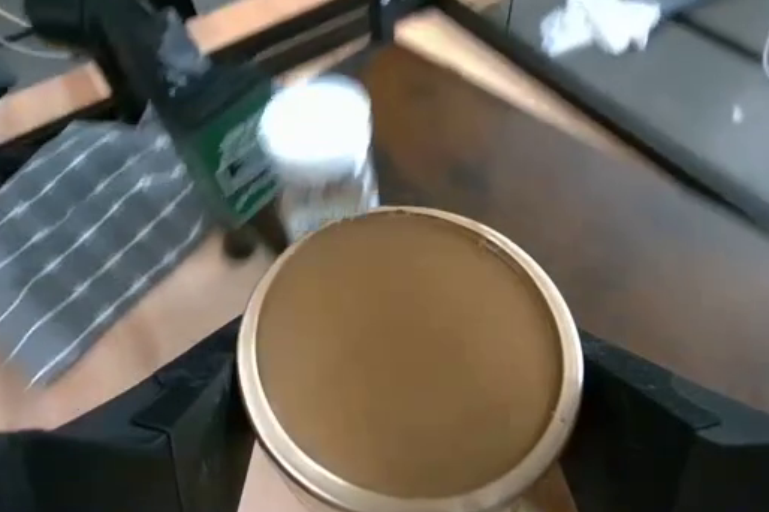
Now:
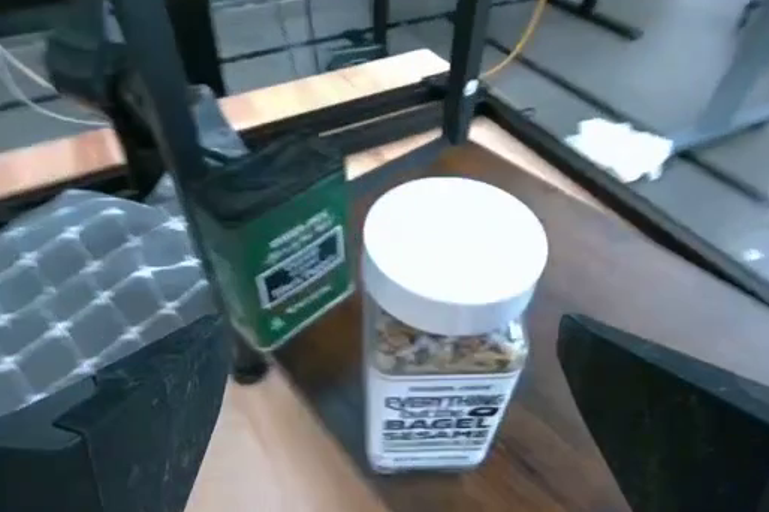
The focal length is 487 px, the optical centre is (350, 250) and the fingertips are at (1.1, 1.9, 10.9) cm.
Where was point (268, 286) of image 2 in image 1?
[227, 178]
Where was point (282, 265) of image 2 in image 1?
[234, 160]
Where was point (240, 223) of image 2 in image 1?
[198, 128]
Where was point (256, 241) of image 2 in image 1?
[212, 142]
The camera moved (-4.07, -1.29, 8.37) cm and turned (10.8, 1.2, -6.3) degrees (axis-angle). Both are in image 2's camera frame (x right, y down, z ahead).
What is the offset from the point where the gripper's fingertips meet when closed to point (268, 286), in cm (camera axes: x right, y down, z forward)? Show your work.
In image 1: (227, 178)
Lens distortion: small
Corrected for the turn = (227, 178) rotated by (-10.8, -1.2, 6.3) degrees = (221, 257)
Shift in x = 221 - 268 = -47 px
Pixels from centre = 221 - 350 = -129 px
Depth = (focal length * move right - pixels from centre * move ahead) / shift = (487 * (-4.07) - (-129) * 8.37) / (-47) = (-1982.09 - (-1079.73)) / (-47) = -902.36 / (-47) = 19.2 cm
Right of the camera = (x - centre x) * depth / focal length = (268 - 350) * 19.2 / 487 = -3.2 cm
Down from the camera = (y - centre y) * depth / focal length = (286 - 250) * 19.2 / 487 = 1.4 cm
Offset = (right, down, depth) - fingertips = (-3.2, 1.4, 19.2) - (1.1, 1.9, 10.9) = (-4.3, -0.5, 8.3) cm
Between the fingers? no
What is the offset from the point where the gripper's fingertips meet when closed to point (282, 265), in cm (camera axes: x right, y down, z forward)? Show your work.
In image 1: (234, 160)
Lens distortion: small
Corrected for the turn = (234, 160) rotated by (-10.8, -1.2, 6.3) degrees = (231, 240)
Shift in x = 231 - 282 = -51 px
Pixels from centre = 231 - 350 = -119 px
Depth = (focal length * move right - pixels from centre * move ahead) / shift = (487 * (-4.07) - (-119) * 8.37) / (-51) = (-1982.09 - (-996.03)) / (-51) = -986.06 / (-51) = 19.3 cm
Right of the camera = (x - centre x) * depth / focal length = (282 - 350) * 19.3 / 487 = -2.7 cm
Down from the camera = (y - centre y) * depth / focal length = (265 - 250) * 19.3 / 487 = 0.6 cm
Offset = (right, down, depth) - fingertips = (-2.7, 0.6, 19.3) - (1.1, 1.9, 10.9) = (-3.8, -1.3, 8.4) cm
Between the fingers? no
